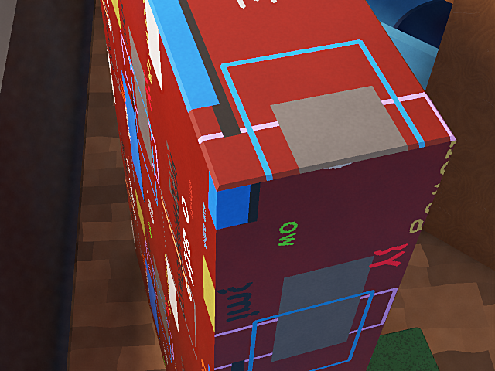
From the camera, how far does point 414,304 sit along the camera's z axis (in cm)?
46.7

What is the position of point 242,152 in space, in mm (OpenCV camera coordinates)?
(-1, -7, 148)

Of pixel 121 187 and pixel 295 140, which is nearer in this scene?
pixel 295 140

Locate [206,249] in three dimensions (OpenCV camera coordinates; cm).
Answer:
(-1.0, 1.5, 17.0)

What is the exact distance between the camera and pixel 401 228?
176 millimetres

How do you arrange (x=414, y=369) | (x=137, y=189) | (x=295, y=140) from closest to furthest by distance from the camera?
(x=295, y=140)
(x=137, y=189)
(x=414, y=369)

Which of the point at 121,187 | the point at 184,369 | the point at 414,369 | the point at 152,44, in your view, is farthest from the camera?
the point at 121,187

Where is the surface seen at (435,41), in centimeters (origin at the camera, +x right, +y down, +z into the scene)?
(15.4, -11.8, 59.3)

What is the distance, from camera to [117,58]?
0.992 ft

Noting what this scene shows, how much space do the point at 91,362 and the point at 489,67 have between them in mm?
281

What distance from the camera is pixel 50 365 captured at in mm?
433

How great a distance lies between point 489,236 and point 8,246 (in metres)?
0.294

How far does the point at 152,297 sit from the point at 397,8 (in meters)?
0.368

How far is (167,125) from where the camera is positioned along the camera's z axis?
19.2 centimetres

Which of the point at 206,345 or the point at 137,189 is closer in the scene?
the point at 206,345

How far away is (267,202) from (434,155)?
0.037m

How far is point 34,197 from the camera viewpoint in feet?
1.330

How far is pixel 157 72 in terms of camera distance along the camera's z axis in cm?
19.0

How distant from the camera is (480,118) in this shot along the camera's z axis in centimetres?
41.0

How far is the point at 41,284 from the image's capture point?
0.415 meters

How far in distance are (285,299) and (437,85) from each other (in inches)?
10.36

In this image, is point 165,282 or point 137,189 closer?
point 165,282

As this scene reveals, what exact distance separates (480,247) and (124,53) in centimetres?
30.1
